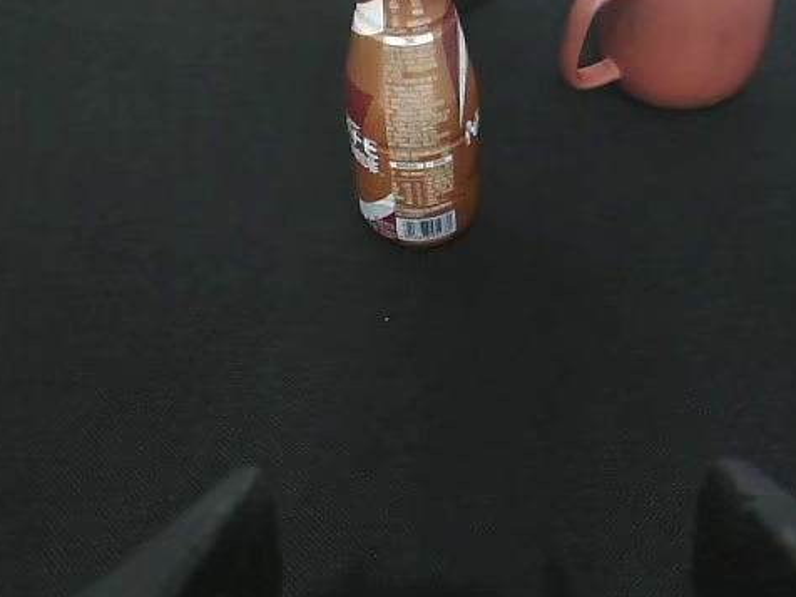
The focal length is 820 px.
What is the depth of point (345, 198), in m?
0.386
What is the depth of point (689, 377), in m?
0.329
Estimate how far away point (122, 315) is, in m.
0.345
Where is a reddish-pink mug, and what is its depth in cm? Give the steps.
Position in the image: (684, 42)
Endpoints: (562, 47), (763, 47)
Apparent size = 763 − 562 = 201 px
Physical size ≈ 10.2 cm
Depth = focal length × physical size ÷ apparent size = 820 × 10.2 ÷ 201 = 41.6 cm
